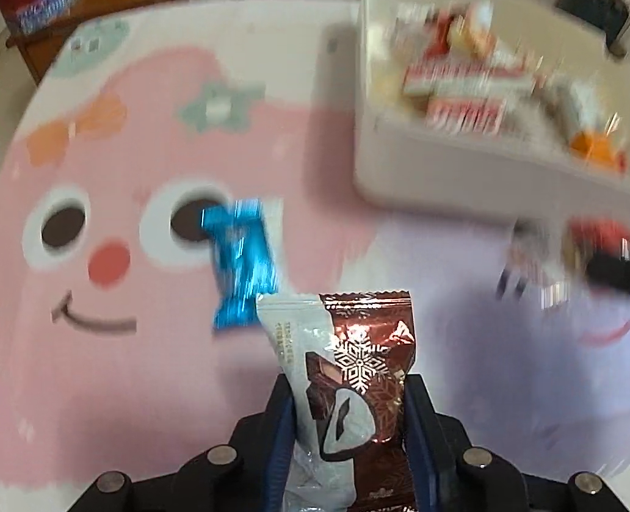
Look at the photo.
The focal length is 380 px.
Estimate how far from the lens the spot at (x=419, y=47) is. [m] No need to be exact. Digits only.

0.25

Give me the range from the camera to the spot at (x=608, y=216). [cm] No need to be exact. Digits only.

21

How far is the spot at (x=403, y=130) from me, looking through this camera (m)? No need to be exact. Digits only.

0.17

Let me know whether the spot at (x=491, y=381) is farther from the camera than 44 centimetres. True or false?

false

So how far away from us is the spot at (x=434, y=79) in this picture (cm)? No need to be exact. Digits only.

24

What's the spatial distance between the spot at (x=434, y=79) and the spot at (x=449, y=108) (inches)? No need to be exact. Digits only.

1

